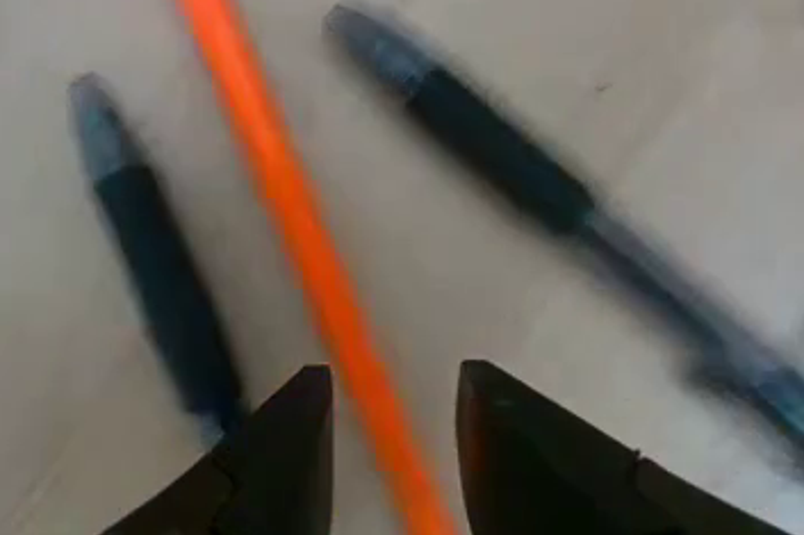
<question>Is it a move to the right to line the TCP up with the orange pencil at [281, 217]?</question>
<answer>No</answer>
<question>Project the fingertip-to-orange pencil at [281, 217] vector onto the approach axis: how long is it? A rough figure will do.</question>
<answer>2 cm</answer>
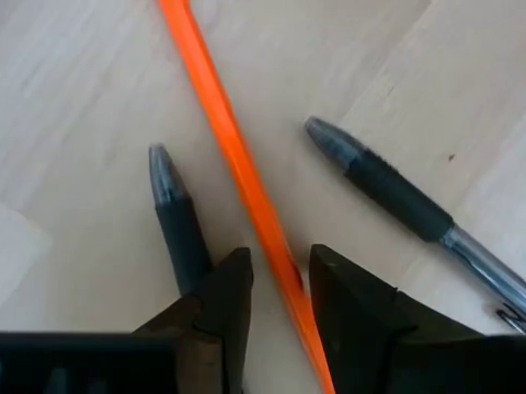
<question>Is it a move to the right to line the TCP up with the orange pencil at [233, 152]?</question>
<answer>No</answer>
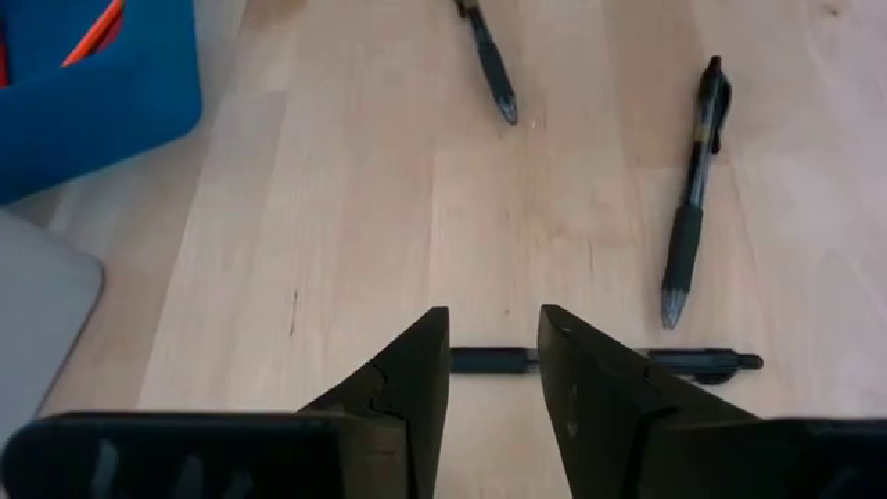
<question>Is it a move to the right to line the TCP up with the pen at [683, 361]?</question>
<answer>Yes</answer>
